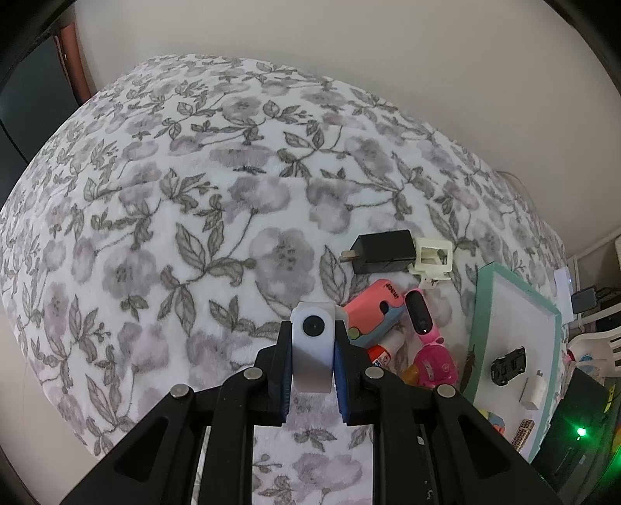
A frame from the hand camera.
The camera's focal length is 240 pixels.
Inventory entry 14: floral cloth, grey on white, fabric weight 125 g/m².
Is point (255, 223) out past 12 cm from the camera? Reply YES or NO.
YES
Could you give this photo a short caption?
A black gripper holds a small white device above a floral cloth scattered with colourful odds and ends.
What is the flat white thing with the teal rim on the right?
It looks like a tray or shallow board with a few small items lying on it.
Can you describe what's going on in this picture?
A black gripper holds a small white device with a dark round spot over a surface covered in a grey and white floral cloth. To the right are a black adapter-like block, some colourful plastic items and a white tray with a teal rim holding a few small objects. A plain pale wall rises behind, and a green light glows near the lower right corner.
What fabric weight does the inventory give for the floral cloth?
The inventory lists the floral cloth's fabric weight as 125 g/m².
